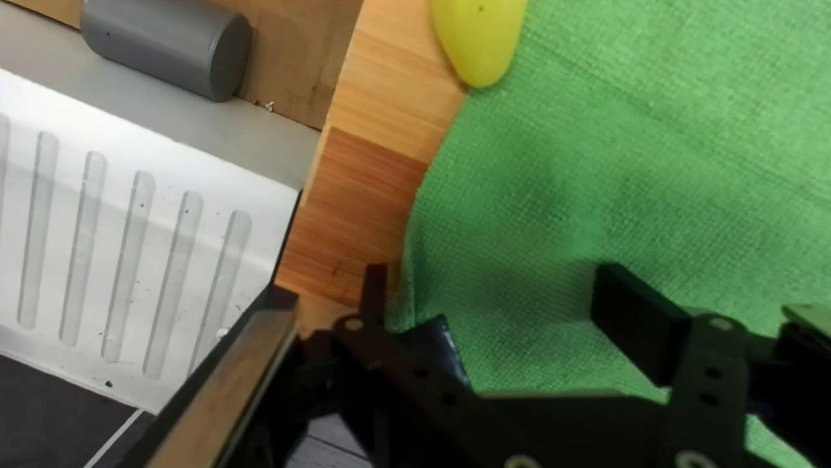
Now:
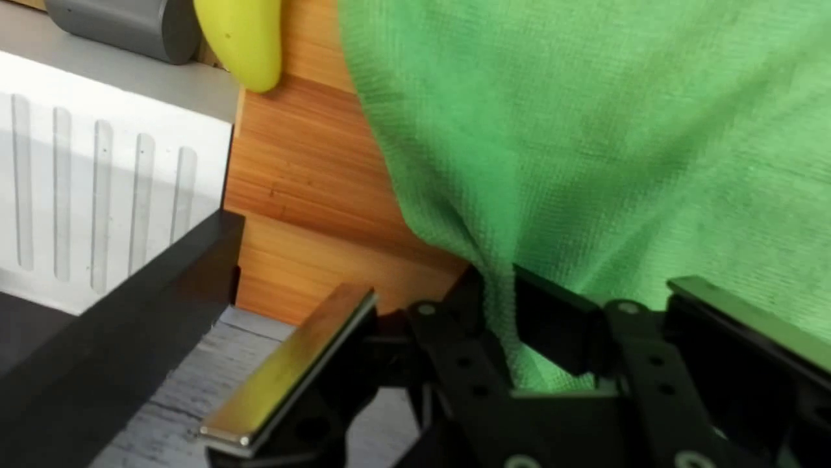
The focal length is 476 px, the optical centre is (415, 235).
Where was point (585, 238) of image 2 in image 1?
hidden
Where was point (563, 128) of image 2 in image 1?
[685, 251]
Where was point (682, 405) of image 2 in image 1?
on the gripper
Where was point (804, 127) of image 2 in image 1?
out of view
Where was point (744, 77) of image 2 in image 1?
out of view
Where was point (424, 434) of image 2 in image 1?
on the gripper
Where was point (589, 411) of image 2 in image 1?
on the gripper
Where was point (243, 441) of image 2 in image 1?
on the gripper
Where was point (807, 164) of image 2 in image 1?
out of view
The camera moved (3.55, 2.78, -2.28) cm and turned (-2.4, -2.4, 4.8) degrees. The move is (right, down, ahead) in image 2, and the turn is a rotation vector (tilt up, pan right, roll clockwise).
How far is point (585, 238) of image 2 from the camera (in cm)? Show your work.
In image 1: hidden, so can't triangulate
Depth ≈ 16.1 cm
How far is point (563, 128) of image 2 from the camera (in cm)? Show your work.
In image 1: (685, 251)
Lens distortion: small
Corrected for the turn = (685, 251) rotated by (2.4, 2.4, -4.8) degrees = (712, 207)
Disparity in x = 712 − 563 = 149 px
Pixels from centre = 712 − 415 = 297 px
Depth = (focal length × move right − pixels from centre × move ahead) / disparity = (476 × 3.55 − 297 × (-2.28)) / 149 = (1689.8 − (-677.16)) / 149 = 2366.96 / 149 = 15.9 cm
